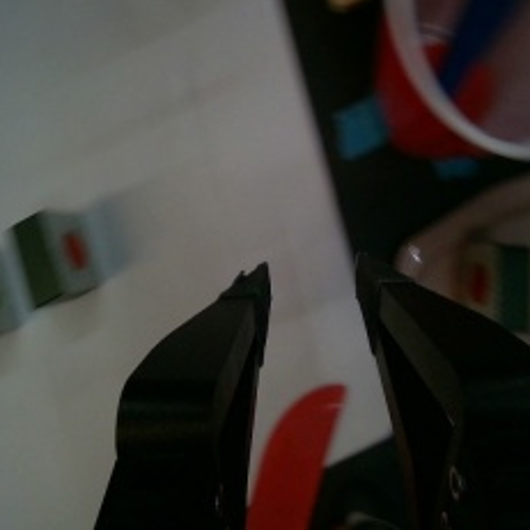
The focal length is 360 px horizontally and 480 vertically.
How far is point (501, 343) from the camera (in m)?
0.080
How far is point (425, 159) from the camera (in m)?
0.233
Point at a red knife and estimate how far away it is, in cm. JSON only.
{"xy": [299, 437], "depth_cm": 22.7}
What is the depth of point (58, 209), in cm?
22.7
